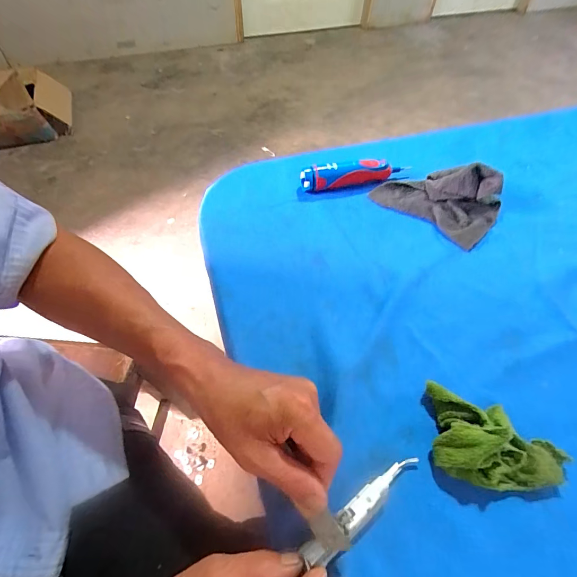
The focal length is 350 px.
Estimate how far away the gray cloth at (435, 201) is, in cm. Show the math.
Endpoints: (377, 186), (481, 240)
Real span ~ 15.7 cm
Span in pixels = sqrt((481 - 377)**2 + (240 - 186)**2) = 117 px
Distance = focal length * real span / span in pixels = 350 * 15.7 / 117 = 47.0 cm
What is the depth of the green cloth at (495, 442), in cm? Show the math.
Endpoints: (427, 406), (569, 458)
Real span ~ 13.1 cm
Span in pixels = sqrt((569 - 427)**2 + (458 - 406)**2) = 151 px
Distance = focal length * real span / span in pixels = 350 * 13.1 / 151 = 30.4 cm
